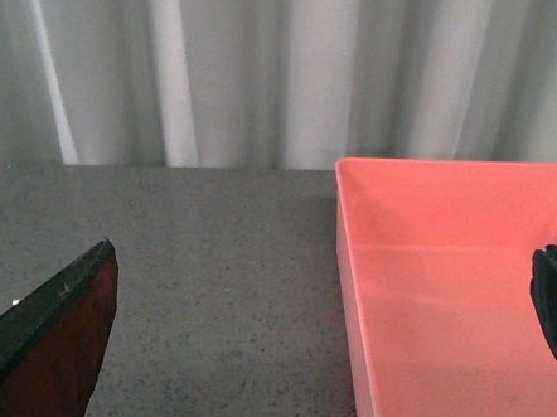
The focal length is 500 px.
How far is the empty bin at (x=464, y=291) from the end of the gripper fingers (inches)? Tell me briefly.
Estimated at 17.0 inches.

